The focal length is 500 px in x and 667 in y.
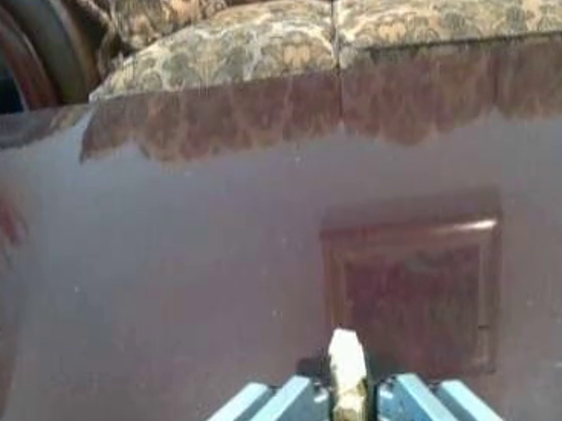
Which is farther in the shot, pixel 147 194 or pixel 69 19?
pixel 69 19

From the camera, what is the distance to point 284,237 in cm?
31.2

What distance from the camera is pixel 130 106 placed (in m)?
0.60

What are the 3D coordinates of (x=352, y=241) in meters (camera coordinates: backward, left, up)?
(-0.295, -0.043, -0.014)

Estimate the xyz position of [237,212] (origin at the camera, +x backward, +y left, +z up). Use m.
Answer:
(-0.346, 0.029, -0.001)

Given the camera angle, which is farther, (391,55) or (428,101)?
(391,55)

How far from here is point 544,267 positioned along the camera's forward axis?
0.25 meters

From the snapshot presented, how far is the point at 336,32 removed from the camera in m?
1.05

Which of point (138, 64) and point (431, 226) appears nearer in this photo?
point (431, 226)

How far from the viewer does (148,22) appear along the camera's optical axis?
1124mm

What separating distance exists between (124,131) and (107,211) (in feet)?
0.51

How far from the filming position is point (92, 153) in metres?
0.48

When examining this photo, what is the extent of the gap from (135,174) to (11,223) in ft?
0.31

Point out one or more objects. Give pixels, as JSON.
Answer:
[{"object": "pale scrap", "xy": [347, 363]}]

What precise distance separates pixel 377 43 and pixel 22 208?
69.5cm

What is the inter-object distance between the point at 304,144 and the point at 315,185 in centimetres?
7.0

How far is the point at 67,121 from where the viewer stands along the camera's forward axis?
23.04 inches

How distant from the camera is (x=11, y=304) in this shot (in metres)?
0.30
